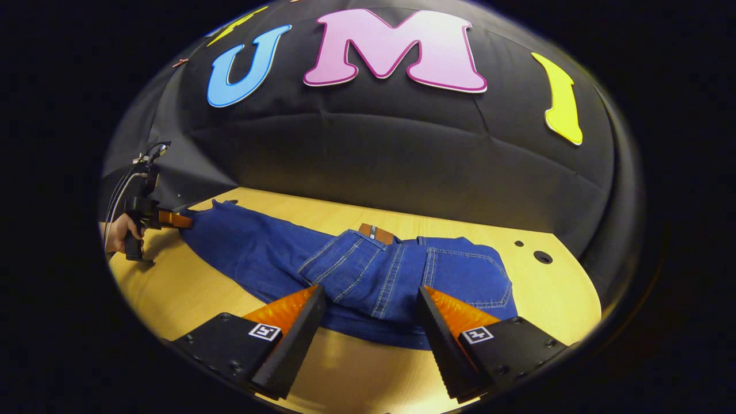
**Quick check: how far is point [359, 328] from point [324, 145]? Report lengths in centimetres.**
My estimate is 40.0 cm.

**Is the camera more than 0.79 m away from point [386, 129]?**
No

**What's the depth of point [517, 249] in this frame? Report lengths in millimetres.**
Depth: 310 mm.

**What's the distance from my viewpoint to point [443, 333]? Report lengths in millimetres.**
Point [443, 333] sits about 74 mm away.

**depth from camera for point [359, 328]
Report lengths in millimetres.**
Estimated at 160 mm.

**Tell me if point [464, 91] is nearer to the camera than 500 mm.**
Yes

